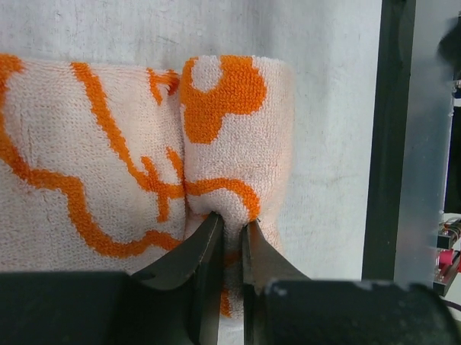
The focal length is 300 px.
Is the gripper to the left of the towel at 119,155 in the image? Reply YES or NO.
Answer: NO
